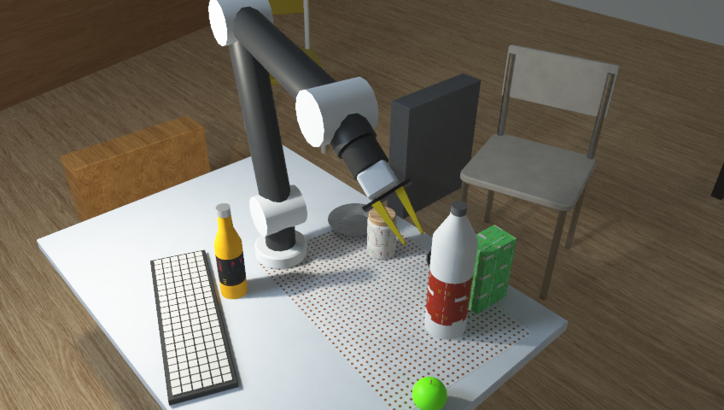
Work out how far the keyboard at 190,328 is from the camera's viewpoint. Use m. No need to be exact. Answer in a sentence.
Answer: The scene depth at the keyboard at 190,328 is 1.3 m.
Point 289,307 is how far from the camera in m? No need to be exact. Answer in a sentence.
Answer: Point 289,307 has a depth from the camera of 1.4 m.
Using depth, how far is the bottle at 451,274 from the keyboard at 190,328 in m? No need to be exact. Answer in a sentence.
Answer: The vector from the bottle at 451,274 to the keyboard at 190,328 has a length of 0.6 m.
